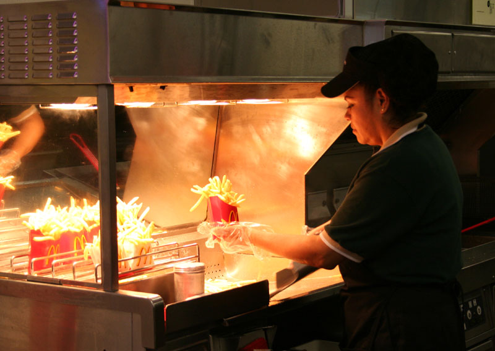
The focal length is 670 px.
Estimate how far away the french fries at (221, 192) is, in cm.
250.4
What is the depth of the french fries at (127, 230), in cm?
214.6
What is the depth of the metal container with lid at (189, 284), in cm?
205.7
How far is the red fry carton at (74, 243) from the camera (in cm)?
206.4
